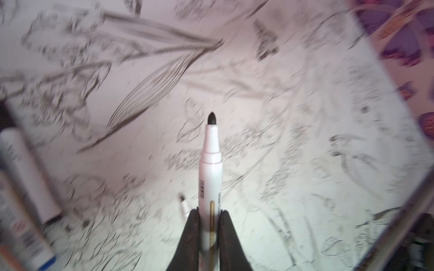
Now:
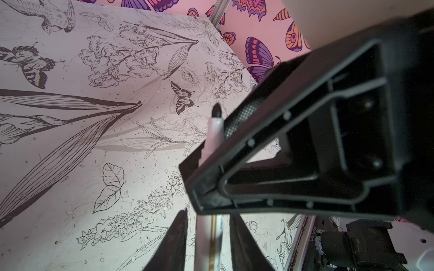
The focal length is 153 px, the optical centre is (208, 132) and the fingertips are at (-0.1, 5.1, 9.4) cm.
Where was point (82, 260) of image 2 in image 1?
[168, 178]
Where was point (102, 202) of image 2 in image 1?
[184, 134]
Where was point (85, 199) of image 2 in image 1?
[171, 127]
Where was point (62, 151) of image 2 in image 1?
[154, 80]
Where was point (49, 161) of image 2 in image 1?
[144, 86]
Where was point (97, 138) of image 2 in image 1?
[182, 72]
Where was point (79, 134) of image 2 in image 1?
[166, 66]
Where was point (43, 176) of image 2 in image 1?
[140, 98]
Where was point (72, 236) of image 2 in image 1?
[161, 156]
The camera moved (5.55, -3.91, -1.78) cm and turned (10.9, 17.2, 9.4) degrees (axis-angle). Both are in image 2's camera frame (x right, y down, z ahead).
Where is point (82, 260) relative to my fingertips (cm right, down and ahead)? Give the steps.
Same point in image 1: (168, 178)
Lens distortion: small
With the camera's turn undone = (168, 178) rotated by (-10.9, -17.2, -9.4) degrees = (120, 233)
Parallax in x = 120 − 82 = 38 px
Pixels from centre = 120 − 208 = -88 px
Depth = (focal length × move right − pixels from centre × move ahead) ÷ parallax = (153 × 5.55 − (-88) × (-1.78)) ÷ 38 = (849.15 − 156.64) ÷ 38 = 692.51 ÷ 38 = 18.2 cm
Right of the camera ≈ -15.0 cm
Down from the camera ≈ 14.3 cm
Offset = (right, down, depth) − fingertips = (-15.0, 14.3, 18.2) − (-0.1, 5.1, 9.4) = (-14.9, 9.2, 8.8) cm
Would closing now pinch that exact spot? no
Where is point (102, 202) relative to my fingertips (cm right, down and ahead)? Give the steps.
Same point in image 1: (184, 134)
Lens distortion: small
With the camera's turn undone = (184, 134) rotated by (-10.9, -17.2, -9.4) degrees = (135, 174)
Parallax in x = 135 − 102 = 33 px
Pixels from centre = 135 − 208 = -73 px
Depth = (focal length × move right − pixels from centre × move ahead) ÷ parallax = (153 × 5.55 − (-73) × (-1.78)) ÷ 33 = (849.15 − 129.94) ÷ 33 = 719.21 ÷ 33 = 21.8 cm
Right of the camera ≈ -15.0 cm
Down from the camera ≈ 9.4 cm
Offset = (right, down, depth) − fingertips = (-15.0, 9.4, 21.8) − (-0.1, 5.1, 9.4) = (-14.9, 4.3, 12.4) cm
Would closing now pinch that exact spot? no
